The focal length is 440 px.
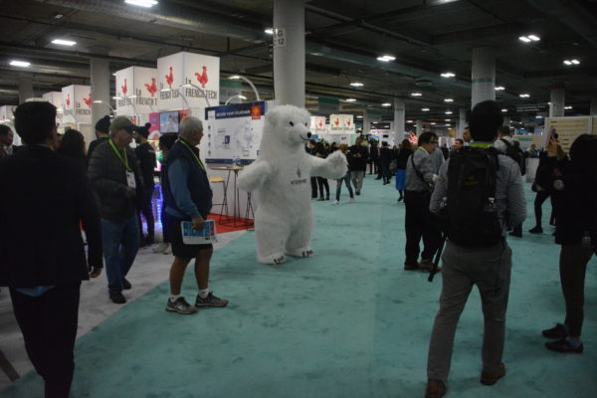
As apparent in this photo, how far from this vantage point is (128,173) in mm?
3928

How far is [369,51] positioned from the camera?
14.3 m

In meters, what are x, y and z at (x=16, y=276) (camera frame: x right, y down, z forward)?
(-1.22, 0.33, 1.91)

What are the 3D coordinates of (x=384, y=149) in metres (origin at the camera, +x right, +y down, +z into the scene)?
(3.29, -1.88, 16.88)

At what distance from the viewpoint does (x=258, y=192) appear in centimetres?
525

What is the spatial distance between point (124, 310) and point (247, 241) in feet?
9.40

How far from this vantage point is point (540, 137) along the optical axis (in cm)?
1872

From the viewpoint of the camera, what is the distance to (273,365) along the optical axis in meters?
2.80

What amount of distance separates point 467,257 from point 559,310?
2.04m

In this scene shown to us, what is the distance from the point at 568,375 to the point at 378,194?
9938mm

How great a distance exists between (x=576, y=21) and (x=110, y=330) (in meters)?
10.7

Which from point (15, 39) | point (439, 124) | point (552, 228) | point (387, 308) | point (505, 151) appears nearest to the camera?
point (387, 308)

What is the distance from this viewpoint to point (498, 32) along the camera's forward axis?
459 inches

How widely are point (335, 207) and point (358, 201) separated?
1.23m

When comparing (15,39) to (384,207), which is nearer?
(384,207)

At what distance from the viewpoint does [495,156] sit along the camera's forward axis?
7.45 feet

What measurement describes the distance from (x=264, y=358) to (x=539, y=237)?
215 inches

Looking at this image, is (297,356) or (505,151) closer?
(297,356)

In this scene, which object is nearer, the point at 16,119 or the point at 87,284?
the point at 16,119

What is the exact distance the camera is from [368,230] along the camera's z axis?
730 cm

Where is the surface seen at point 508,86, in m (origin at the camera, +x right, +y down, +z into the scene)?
(10.59, -5.68, 22.22)

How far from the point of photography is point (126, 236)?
3980 millimetres

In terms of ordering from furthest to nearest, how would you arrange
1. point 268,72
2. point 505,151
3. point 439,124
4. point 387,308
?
point 439,124 → point 268,72 → point 505,151 → point 387,308
